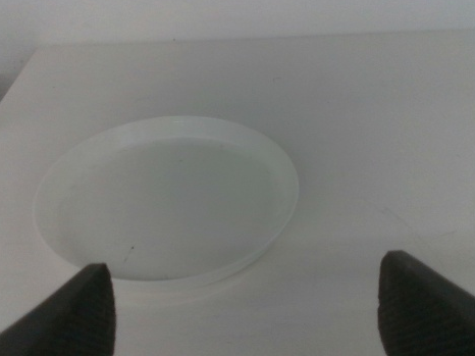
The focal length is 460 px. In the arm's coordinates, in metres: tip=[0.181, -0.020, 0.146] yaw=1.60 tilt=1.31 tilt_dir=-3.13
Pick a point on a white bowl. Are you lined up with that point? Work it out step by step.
White bowl: pixel (168, 197)
Going straight down, the gripper lands: below the picture
Error right in the picture ≈ -0.049 m
Error up in the picture ≈ 0.193 m
Picture right, in the arm's axes = (cos(yaw), sin(yaw)) = (cos(1.60), sin(1.60)) = (-0.029, 1.000)
Picture up, in the arm's axes = (-sin(yaw), cos(yaw)) = (-1.000, -0.029)
Move = error right × picture right + error up × picture up = -0.049 × (-0.029, 1.000) + 0.193 × (-1.000, -0.029) = (-0.192, -0.055) m
Goal = tip + move = (0.181, -0.020) + (-0.192, -0.055) = (-0.011, -0.075) m
Length of the move = √((-0.192)² + (-0.055)²) = 0.200 m
Lined up (within 0.02 m)? 0.200 ≥ 0.02, so no
